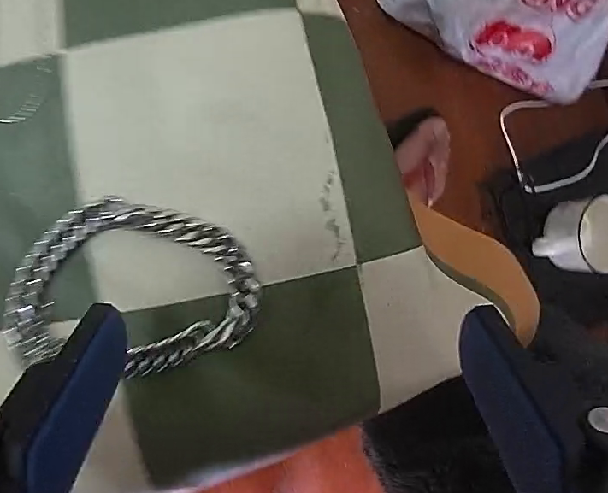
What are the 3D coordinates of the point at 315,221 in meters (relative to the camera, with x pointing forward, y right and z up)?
(0.154, 0.003, 0.007)

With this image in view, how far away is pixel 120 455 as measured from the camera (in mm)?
145

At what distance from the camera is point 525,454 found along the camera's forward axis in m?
0.081

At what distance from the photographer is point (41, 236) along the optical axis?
0.140m

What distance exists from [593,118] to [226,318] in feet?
2.312

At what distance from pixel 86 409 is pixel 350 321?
8.5 cm

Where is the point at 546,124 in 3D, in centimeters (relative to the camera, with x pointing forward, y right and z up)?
(64.8, 33.1, 15.7)

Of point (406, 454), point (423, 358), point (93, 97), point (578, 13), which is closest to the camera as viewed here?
point (93, 97)

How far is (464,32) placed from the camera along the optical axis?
53.8 cm

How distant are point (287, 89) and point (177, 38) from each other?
0.037 meters

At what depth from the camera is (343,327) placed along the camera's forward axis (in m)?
0.156

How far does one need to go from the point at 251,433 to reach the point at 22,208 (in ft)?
0.311

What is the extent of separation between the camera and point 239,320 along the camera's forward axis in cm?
15.0

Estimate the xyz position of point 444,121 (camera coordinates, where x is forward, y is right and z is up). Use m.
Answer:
(0.567, 0.159, 0.137)

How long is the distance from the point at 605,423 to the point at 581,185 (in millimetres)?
649

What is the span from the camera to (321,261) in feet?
0.506

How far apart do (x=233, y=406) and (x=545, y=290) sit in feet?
1.882

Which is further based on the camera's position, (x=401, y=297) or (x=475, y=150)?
(x=475, y=150)

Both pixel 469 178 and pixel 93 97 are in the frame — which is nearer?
pixel 93 97

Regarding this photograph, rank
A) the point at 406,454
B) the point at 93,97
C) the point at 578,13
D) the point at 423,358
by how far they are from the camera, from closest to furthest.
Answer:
the point at 93,97
the point at 423,358
the point at 406,454
the point at 578,13

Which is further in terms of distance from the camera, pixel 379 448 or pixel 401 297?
pixel 379 448

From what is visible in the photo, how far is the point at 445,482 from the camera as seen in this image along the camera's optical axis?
26.0cm

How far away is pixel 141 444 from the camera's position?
0.146 metres
